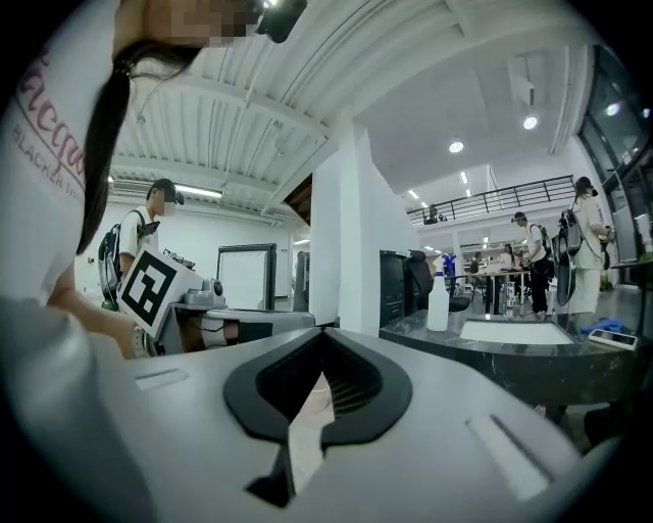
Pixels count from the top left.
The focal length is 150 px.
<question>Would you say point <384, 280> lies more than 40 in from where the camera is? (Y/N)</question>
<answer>Y.</answer>
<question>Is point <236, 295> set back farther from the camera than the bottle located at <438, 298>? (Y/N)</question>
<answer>Y.</answer>
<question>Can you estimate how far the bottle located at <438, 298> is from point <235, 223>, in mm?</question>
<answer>4220 mm.</answer>
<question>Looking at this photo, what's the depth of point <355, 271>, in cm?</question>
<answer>99.8 cm.</answer>
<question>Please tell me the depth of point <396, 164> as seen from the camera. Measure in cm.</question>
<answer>498.3 cm.</answer>
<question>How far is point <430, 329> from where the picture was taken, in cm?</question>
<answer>49.0 cm.</answer>
